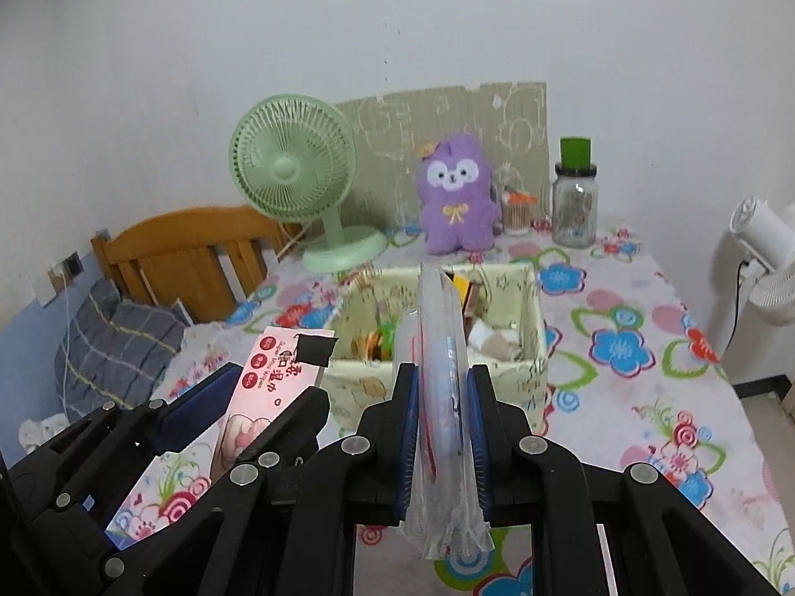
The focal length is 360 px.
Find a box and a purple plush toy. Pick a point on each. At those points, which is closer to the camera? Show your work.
Box: at (355, 384), depth ~ 27.7 cm
Purple plush toy: at (459, 212), depth ~ 60.1 cm
Depths: 27.7 < 60.1
Closer: box
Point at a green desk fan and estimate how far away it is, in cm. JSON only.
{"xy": [293, 153], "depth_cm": 47.9}
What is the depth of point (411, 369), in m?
0.115
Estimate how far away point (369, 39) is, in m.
0.567
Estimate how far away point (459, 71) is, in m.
0.591
